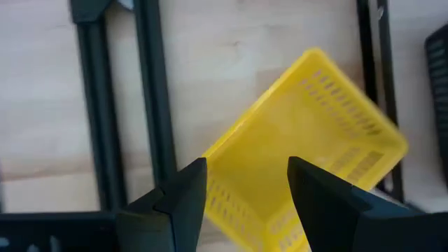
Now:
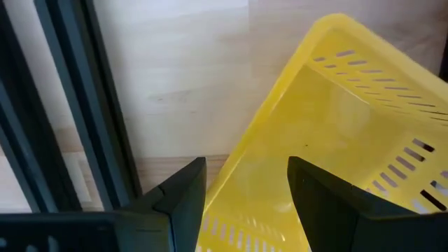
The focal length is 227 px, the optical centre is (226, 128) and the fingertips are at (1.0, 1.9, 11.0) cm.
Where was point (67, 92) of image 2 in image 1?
[148, 122]
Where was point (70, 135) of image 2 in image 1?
[134, 157]
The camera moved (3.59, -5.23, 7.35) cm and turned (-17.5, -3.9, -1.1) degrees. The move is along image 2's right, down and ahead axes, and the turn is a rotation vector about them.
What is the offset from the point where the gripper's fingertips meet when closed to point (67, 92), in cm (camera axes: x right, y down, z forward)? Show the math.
Same point in image 1: (148, 122)
Lens distortion: small
Corrected for the turn = (148, 122) rotated by (17.5, 3.9, 1.1) degrees = (162, 49)
Disparity in x = 162 - 67 = 95 px
Pixels from centre = 162 - 226 = -64 px
Depth = (focal length × move right - pixels from centre × move ahead) / disparity = (227 × 3.59 - (-64) × 7.35) / 95 = (814.93 - (-470.4)) / 95 = 1285.33 / 95 = 13.5 cm
Right of the camera = (x - centre x) × depth / focal length = (67 - 226) × 13.5 / 227 = -9.5 cm
Down from the camera = (y - centre y) × depth / focal length = (92 - 128) × 13.5 / 227 = -2.1 cm
Offset = (right, down, depth) - fingertips = (-9.5, -2.1, 13.5) - (1.0, 1.9, 11.0) = (-10.5, -4.0, 2.5) cm
If I closed now, would that point be between the fingertips? no
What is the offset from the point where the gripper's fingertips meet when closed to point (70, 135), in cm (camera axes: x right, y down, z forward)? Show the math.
Same point in image 1: (134, 157)
Lens distortion: small
Corrected for the turn = (134, 157) rotated by (17.5, 3.9, 1.1) degrees = (151, 86)
Disparity in x = 151 - 70 = 81 px
Pixels from centre = 151 - 226 = -75 px
Depth = (focal length × move right - pixels from centre × move ahead) / disparity = (227 × 3.59 - (-75) × 7.35) / 81 = (814.93 - (-551.25)) / 81 = 1366.18 / 81 = 16.9 cm
Right of the camera = (x - centre x) × depth / focal length = (70 - 226) × 16.9 / 227 = -11.6 cm
Down from the camera = (y - centre y) × depth / focal length = (135 - 128) × 16.9 / 227 = 0.5 cm
Offset = (right, down, depth) - fingertips = (-11.6, 0.5, 16.9) - (1.0, 1.9, 11.0) = (-12.6, -1.4, 5.9) cm
If I closed now, would that point be between the fingertips? no
